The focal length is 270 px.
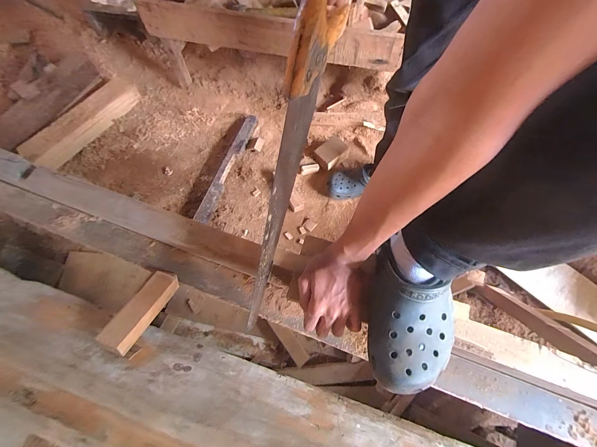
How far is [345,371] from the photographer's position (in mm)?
798

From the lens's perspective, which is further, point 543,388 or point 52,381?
point 543,388

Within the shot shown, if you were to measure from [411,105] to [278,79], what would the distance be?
124.4 cm

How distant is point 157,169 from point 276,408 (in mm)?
976

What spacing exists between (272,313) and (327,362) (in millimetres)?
344

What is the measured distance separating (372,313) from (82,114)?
136.1 centimetres

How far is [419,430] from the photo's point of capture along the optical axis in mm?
487

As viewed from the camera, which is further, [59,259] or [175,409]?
[59,259]

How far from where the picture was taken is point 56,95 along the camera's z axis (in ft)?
3.73

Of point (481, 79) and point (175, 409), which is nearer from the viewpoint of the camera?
point (481, 79)

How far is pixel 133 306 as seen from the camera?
51.1 centimetres

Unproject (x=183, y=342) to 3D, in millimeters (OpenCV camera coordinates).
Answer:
(-239, 249, 565)

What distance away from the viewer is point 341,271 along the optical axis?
40.1cm

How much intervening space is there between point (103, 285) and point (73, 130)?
64.7 cm

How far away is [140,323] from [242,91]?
3.442 ft

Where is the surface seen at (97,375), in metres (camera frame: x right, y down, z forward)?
(-0.340, 0.257, 0.459)

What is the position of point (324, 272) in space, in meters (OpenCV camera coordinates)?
(0.040, 0.073, 0.403)

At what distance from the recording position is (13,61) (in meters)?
1.39

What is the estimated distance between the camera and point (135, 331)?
492mm

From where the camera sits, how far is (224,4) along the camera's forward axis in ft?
3.52

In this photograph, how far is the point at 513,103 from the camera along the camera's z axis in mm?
138

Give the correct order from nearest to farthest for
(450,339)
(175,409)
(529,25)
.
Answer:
(529,25) < (450,339) < (175,409)

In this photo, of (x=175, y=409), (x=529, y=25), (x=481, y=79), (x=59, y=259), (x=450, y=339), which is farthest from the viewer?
(x=59, y=259)
